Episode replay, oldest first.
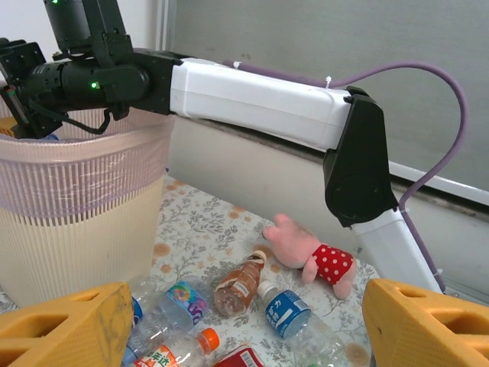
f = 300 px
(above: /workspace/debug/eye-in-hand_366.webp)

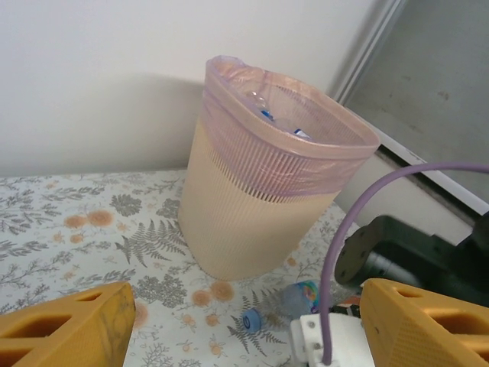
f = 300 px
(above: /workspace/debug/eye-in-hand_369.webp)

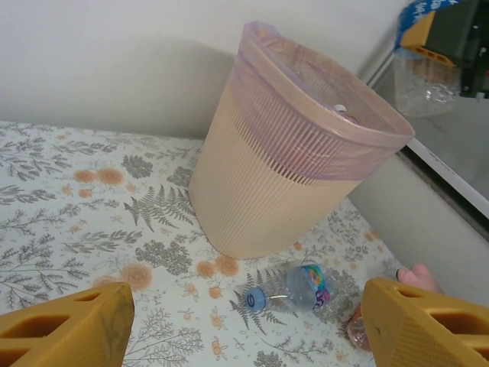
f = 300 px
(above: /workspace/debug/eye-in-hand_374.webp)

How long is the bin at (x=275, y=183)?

About 37.0 cm.

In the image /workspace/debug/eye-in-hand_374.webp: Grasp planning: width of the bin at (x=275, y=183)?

That'd be about 24.8 cm.

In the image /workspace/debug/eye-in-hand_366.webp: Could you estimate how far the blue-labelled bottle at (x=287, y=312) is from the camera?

It's about 46.2 cm away.

